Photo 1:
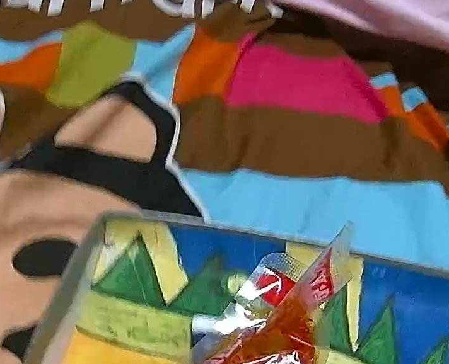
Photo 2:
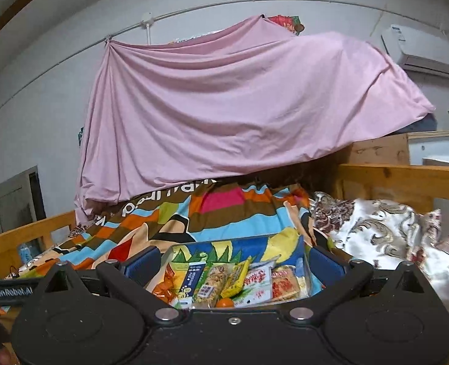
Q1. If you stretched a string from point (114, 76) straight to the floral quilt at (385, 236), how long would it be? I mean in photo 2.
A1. 139.0 centimetres

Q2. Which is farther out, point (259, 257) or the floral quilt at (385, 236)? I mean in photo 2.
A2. point (259, 257)

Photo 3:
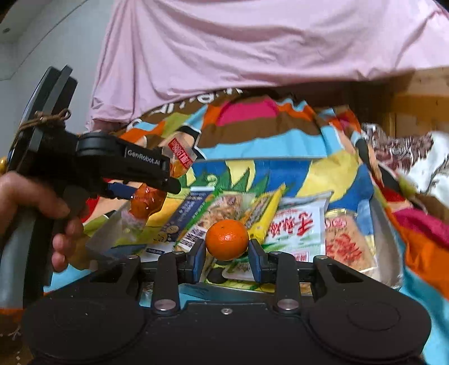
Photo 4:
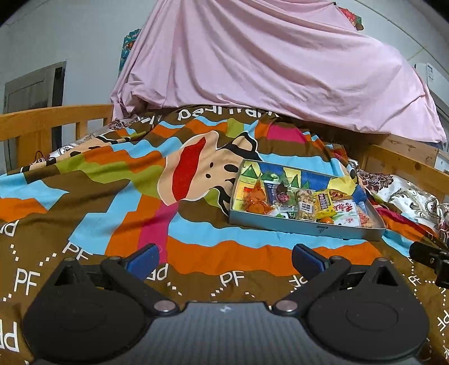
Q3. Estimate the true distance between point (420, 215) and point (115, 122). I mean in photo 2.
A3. 126.1 centimetres

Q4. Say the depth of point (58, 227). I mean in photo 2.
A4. 75.1 centimetres

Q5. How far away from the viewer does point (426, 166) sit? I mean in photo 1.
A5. 37.8 centimetres

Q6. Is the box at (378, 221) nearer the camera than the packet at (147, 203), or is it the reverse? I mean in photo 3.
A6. the box

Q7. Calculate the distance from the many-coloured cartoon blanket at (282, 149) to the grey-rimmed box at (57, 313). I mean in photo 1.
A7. 21.2 centimetres

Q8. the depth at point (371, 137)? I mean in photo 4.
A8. 72.5 centimetres

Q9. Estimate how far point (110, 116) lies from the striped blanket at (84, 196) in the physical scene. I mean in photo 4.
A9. 61.7 centimetres

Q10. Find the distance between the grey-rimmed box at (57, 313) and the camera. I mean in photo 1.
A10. 22.4 centimetres

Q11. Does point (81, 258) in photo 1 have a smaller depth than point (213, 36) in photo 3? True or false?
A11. true

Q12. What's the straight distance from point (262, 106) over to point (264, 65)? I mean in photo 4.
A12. 19.7 centimetres

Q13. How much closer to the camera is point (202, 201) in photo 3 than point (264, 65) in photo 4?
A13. 41.6 centimetres

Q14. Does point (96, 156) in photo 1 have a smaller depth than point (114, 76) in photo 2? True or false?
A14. true

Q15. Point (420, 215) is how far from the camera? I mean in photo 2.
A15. 28.7 centimetres

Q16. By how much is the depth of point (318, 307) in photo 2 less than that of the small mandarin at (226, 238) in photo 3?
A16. 8.0 centimetres

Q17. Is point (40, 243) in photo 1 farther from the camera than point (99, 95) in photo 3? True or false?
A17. false

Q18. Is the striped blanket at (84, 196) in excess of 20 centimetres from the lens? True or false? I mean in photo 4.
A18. true

